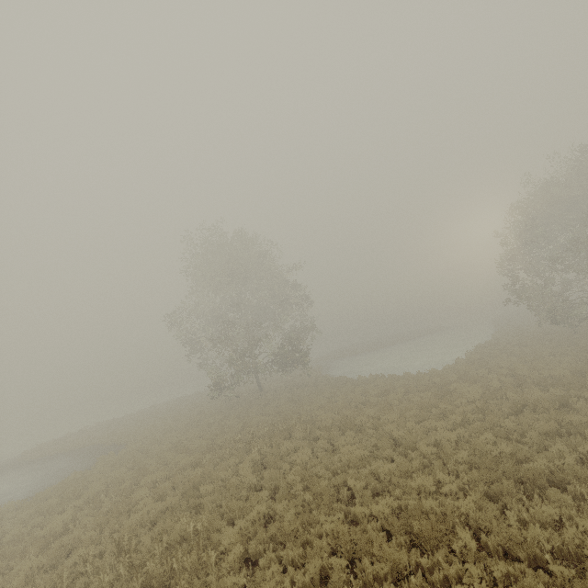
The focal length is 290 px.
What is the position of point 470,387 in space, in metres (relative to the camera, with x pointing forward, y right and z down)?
(16.31, 9.81, 5.17)

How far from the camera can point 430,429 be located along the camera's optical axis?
12805 millimetres

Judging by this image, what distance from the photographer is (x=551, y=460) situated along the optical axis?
8.55 meters

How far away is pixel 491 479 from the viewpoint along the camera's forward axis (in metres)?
8.10

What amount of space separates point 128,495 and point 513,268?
107 feet

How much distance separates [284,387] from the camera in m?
32.3

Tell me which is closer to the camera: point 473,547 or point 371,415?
point 473,547

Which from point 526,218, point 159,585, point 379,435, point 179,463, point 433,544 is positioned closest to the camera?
point 433,544

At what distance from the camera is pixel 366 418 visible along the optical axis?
14.9 m

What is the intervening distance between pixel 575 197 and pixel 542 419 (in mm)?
20555

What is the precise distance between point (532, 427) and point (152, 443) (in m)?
21.7

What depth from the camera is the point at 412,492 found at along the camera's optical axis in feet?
27.4

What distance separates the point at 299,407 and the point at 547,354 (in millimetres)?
17572

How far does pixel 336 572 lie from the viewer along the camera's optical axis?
6258 millimetres

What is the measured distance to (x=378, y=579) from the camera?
6.16 metres

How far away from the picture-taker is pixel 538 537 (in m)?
5.91

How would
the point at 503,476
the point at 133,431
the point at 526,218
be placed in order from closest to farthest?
the point at 503,476
the point at 526,218
the point at 133,431

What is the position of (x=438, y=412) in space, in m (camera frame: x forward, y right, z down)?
(14.30, 7.04, 5.79)

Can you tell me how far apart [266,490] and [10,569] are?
8604 millimetres

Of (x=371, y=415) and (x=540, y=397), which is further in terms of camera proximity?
(x=371, y=415)

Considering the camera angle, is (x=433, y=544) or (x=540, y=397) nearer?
(x=433, y=544)
